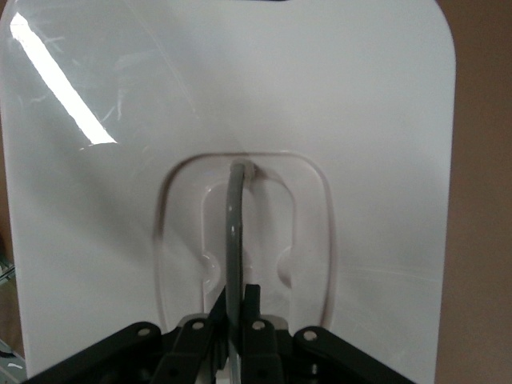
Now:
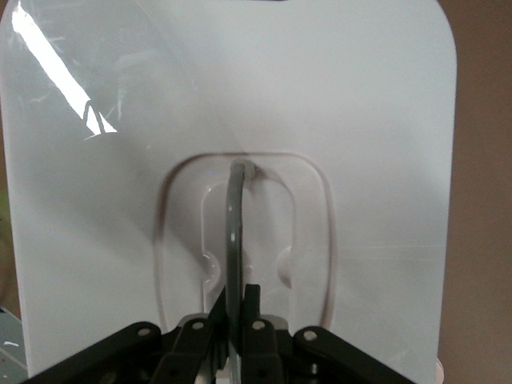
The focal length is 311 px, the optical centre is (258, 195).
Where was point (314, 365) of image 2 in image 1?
on the gripper
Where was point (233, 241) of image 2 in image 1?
moved
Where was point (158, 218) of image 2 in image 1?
moved
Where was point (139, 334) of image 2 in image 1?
on the gripper
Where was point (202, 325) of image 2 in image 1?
on the gripper
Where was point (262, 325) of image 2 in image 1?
on the gripper
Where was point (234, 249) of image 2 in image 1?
moved
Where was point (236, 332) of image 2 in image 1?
on the gripper
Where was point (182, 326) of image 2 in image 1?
on the gripper
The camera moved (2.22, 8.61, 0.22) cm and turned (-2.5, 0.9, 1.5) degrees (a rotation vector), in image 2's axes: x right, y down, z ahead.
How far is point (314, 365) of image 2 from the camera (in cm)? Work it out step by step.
Match in image 1: it moves with the camera, so can't triangulate
Depth by eye ≈ 10.3 cm
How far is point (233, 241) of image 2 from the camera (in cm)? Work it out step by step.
Match in image 1: it moved, so can't triangulate
Depth by eye ≈ 13.9 cm
